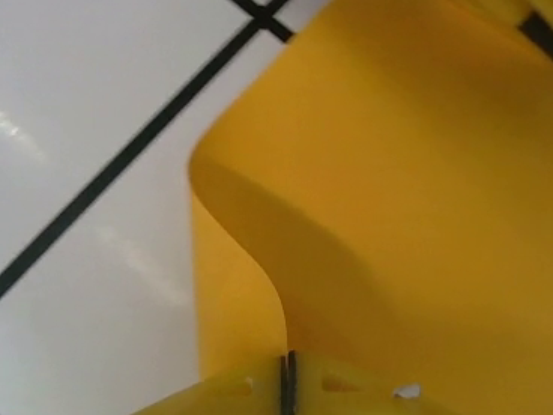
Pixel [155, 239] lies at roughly 12 centimeters from the camera.
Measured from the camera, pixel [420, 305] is 12 centimeters away.
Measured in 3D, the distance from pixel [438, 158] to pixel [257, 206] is 4 centimeters.
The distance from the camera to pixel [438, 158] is 13 centimeters.
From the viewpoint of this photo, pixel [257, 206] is 13 centimeters away.
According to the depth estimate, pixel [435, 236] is 13 centimeters from the camera.
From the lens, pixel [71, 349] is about 12 centimeters away.
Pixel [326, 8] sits 14 centimeters from the camera.
